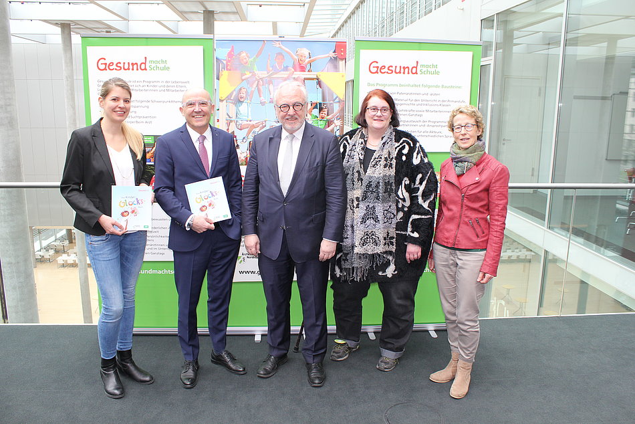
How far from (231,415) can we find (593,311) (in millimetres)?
3227

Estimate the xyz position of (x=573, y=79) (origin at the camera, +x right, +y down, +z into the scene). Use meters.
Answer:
(3.71, -1.91, 6.27)

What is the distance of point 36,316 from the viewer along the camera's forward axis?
5031mm

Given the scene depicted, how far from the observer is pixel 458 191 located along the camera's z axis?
238 cm

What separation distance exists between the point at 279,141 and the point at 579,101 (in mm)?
5586

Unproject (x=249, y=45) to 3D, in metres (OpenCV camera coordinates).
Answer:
(-0.46, -1.14, 2.96)

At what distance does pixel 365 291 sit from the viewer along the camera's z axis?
9.21 ft

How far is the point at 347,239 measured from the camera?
102 inches

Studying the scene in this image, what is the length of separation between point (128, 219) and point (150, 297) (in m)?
1.16

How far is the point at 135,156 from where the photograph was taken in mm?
2377

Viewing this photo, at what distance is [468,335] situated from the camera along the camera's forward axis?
7.97 feet

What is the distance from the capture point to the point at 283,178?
7.98ft

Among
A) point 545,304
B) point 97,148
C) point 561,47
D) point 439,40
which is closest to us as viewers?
point 97,148

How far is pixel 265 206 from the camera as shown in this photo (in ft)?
8.01

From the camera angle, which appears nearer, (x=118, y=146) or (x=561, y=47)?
(x=118, y=146)

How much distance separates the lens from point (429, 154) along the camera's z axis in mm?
3188

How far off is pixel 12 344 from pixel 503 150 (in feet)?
25.9

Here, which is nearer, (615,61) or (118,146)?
(118,146)

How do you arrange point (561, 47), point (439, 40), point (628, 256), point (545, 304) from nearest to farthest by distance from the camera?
point (439, 40) → point (545, 304) → point (628, 256) → point (561, 47)

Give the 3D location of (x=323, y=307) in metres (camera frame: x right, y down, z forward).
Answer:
(0.03, 0.58, 2.60)

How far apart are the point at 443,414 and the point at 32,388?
2325 millimetres

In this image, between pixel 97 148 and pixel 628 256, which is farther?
pixel 628 256

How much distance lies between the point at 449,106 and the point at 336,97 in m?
0.82
